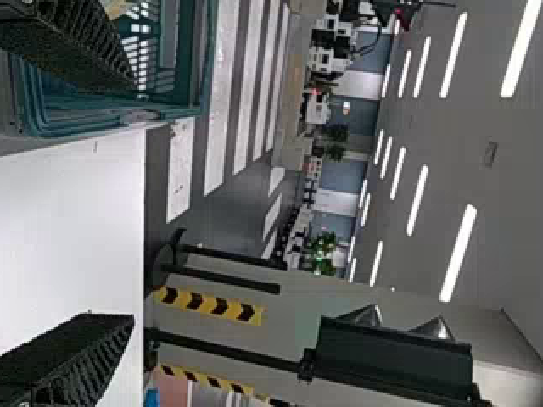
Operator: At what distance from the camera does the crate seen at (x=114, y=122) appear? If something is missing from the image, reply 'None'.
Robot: 0.31 metres
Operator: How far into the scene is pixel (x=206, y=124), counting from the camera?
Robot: 3.09 metres
